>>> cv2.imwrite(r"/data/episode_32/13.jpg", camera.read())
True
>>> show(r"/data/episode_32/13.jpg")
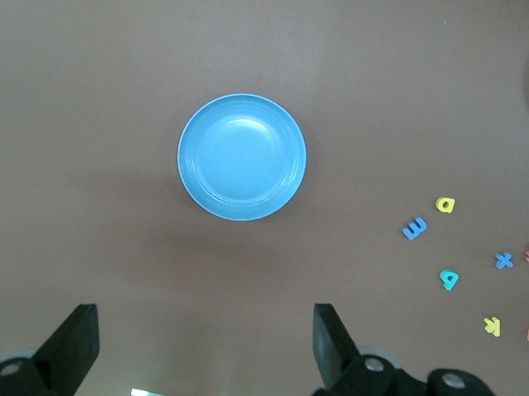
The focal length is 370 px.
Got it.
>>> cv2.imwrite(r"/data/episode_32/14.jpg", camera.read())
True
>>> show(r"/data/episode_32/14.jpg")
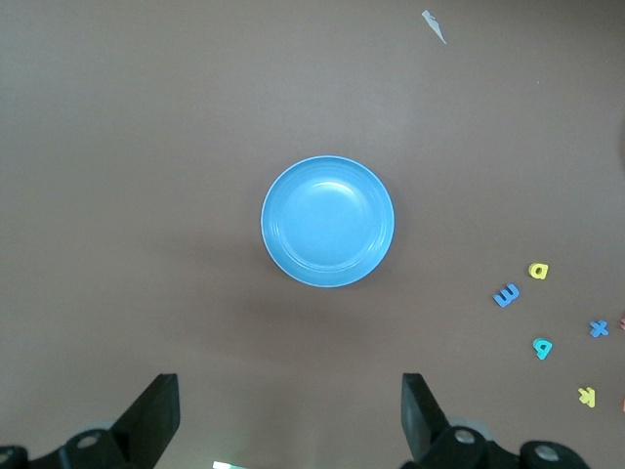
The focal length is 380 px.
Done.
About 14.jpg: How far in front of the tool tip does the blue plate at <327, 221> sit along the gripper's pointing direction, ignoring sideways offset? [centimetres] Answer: 42.1
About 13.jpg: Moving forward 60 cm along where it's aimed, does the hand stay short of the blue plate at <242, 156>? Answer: No
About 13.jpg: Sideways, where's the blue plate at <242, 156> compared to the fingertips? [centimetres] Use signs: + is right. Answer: +2.9
